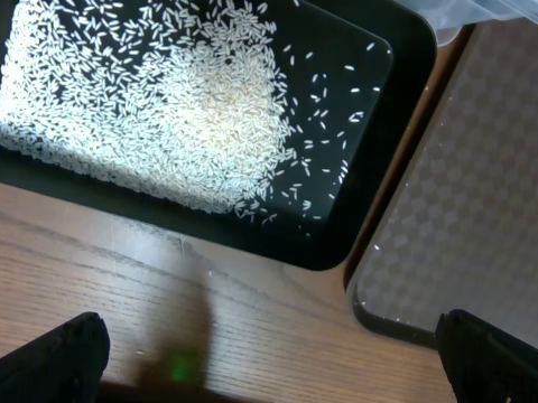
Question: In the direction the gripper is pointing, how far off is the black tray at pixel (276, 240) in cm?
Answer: In the gripper's forward direction, the gap from the tips to the black tray measures 18.3cm.

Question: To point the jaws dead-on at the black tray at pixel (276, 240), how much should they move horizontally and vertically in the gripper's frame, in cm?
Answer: In the gripper's frame, pointing the fingers straight at the black tray at pixel (276, 240) calls for a shift of 0.5cm to the right and 8.7cm down.

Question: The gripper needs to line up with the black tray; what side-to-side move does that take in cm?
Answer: With respect to the gripper tips, the lateral displacement of the black tray is 0.5cm to the right.

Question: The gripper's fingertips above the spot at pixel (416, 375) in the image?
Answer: Yes.

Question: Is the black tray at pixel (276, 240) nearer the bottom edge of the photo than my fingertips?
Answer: No.

